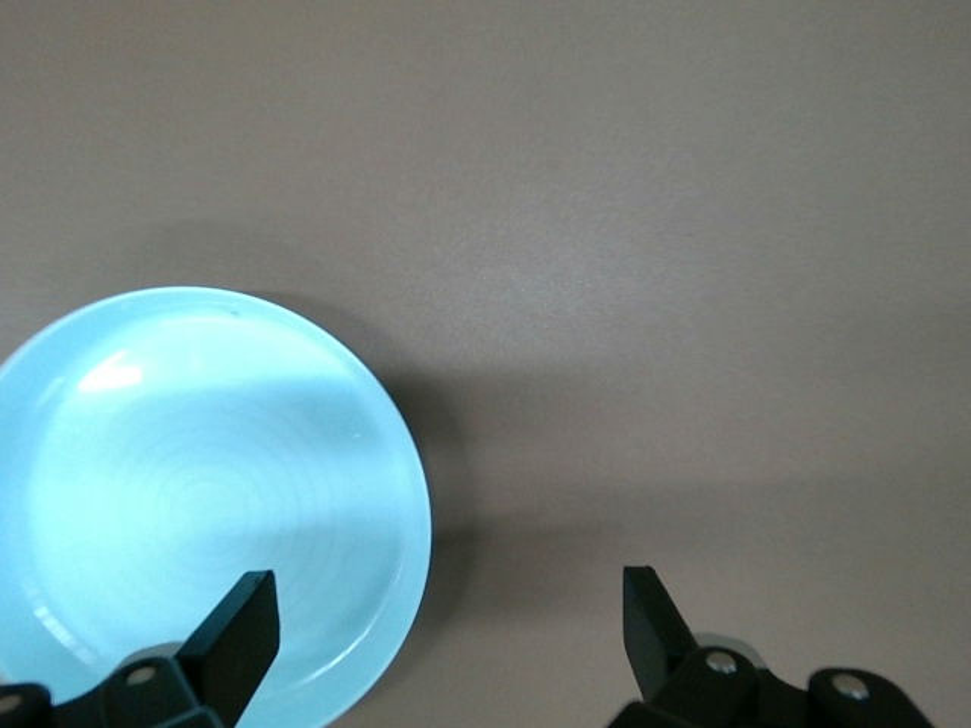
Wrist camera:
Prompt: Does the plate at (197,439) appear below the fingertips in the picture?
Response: no

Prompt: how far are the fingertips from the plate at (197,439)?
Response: around 0.14 meters

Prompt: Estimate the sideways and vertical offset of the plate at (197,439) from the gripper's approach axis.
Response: left by 0.11 meters, then up by 0.02 meters

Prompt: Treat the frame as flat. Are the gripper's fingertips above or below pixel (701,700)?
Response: above

